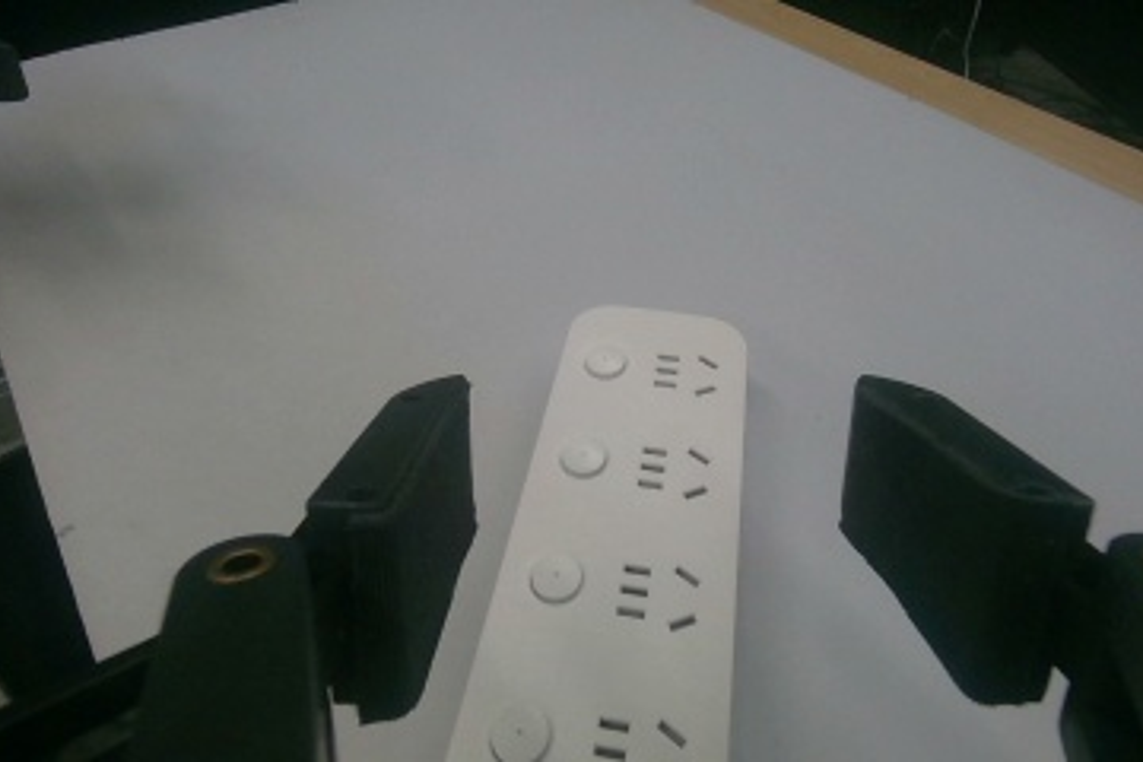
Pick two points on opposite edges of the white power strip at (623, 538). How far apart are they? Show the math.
Physical size ~ 6.6 cm
Edge pixels: (513, 533), (738, 544)
Apparent size = sqrt((738 - 513)**2 + (544 - 533)**2) = 225 px
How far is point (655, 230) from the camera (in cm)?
35.7
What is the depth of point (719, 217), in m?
0.365
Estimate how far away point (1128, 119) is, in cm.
130.3
